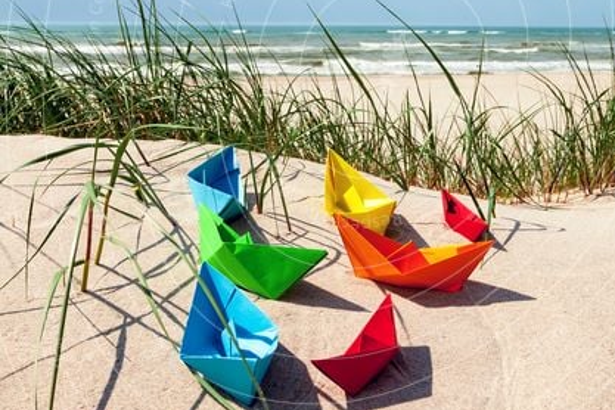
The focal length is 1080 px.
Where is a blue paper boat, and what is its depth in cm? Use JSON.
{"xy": [227, 336], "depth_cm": 126.4}
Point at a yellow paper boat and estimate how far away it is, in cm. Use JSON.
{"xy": [354, 195], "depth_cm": 165.7}
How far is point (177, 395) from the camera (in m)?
1.236
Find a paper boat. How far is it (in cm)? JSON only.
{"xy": [409, 258], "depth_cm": 144.5}
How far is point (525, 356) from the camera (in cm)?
131.1
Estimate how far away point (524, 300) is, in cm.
142.9
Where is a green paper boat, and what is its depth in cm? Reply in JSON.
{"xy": [252, 257], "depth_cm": 138.7}
